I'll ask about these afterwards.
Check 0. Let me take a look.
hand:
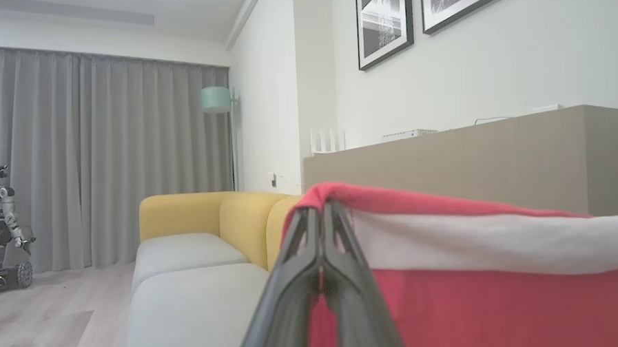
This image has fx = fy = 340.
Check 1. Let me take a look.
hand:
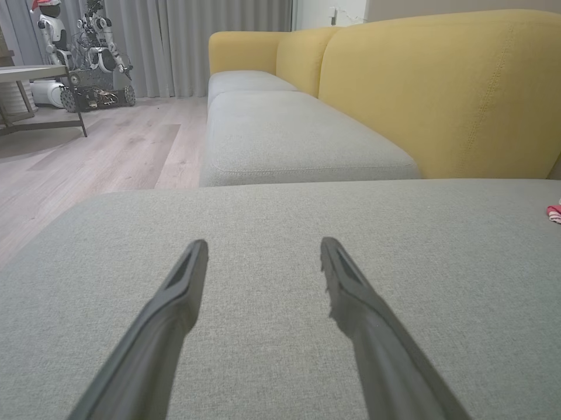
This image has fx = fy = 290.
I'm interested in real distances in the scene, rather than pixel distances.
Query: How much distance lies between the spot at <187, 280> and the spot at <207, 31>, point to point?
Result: 3.83 m.
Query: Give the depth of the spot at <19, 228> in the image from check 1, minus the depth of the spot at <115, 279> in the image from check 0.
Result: -1.75 m.
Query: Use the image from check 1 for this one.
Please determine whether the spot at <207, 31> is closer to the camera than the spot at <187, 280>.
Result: No.
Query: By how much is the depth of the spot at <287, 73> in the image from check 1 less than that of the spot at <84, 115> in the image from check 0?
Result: 1.08 m.
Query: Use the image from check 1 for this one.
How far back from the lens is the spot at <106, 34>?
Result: 2.69 m.
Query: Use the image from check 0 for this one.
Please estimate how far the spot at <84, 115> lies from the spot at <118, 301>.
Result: 2.03 m.
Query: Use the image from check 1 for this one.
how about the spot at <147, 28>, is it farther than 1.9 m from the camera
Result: Yes.
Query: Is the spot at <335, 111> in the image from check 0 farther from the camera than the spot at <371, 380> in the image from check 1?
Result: Yes.
